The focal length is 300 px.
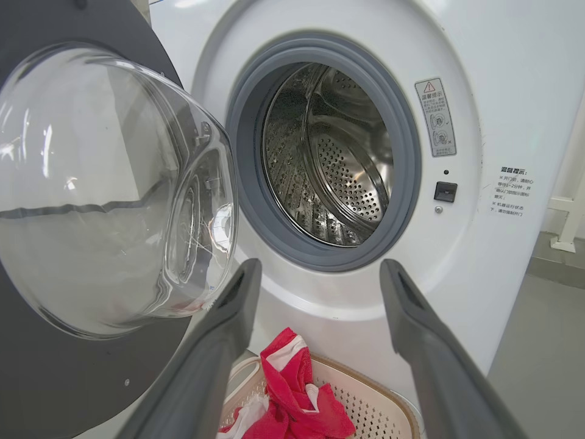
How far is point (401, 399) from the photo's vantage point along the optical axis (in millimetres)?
433

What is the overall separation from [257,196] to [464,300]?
38.9 centimetres

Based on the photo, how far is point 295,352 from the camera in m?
0.50

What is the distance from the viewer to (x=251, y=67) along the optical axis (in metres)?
0.46

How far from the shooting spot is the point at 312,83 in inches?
30.57

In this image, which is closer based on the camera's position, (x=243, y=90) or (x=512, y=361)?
(x=243, y=90)

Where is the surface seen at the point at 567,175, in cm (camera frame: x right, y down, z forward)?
(95.1, -15.5, 97.8)

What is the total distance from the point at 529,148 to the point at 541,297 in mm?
866

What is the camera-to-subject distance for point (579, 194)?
2.973ft

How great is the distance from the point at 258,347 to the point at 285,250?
0.27 metres

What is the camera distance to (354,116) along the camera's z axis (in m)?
0.76

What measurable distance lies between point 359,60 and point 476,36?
0.12m

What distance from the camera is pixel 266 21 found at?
41.8 centimetres

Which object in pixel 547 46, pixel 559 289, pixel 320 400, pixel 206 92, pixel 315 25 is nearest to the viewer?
pixel 547 46

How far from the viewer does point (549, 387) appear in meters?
0.57

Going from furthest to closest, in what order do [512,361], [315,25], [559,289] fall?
[559,289] → [512,361] → [315,25]

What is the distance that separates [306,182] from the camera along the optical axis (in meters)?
0.86

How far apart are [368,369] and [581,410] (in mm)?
481

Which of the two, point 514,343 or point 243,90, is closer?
point 243,90

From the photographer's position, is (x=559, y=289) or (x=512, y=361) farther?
(x=559, y=289)

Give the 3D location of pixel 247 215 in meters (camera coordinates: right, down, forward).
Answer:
(-0.084, -0.007, 0.554)

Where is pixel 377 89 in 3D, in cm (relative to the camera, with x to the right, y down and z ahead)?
(9.7, -14.9, 35.0)

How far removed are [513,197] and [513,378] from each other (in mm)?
564
